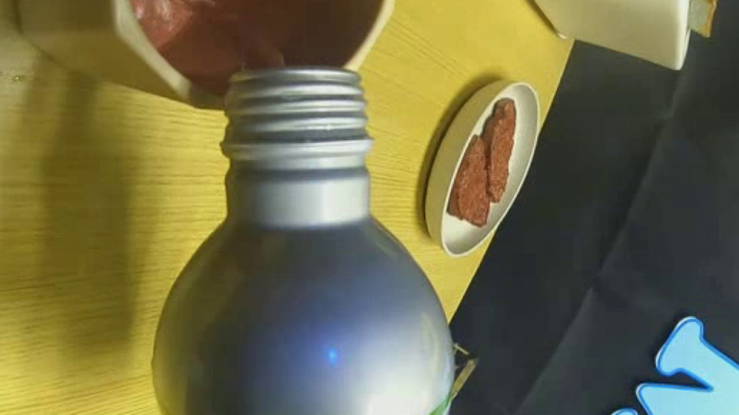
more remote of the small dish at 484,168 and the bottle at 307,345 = The small dish.
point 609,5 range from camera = 360 millimeters.
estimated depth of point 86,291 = 214 millimeters.
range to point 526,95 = 481 millimeters.
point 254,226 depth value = 84 millimeters.
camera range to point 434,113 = 401 millimeters.
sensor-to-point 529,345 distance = 702 millimeters.
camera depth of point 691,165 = 613 millimeters.
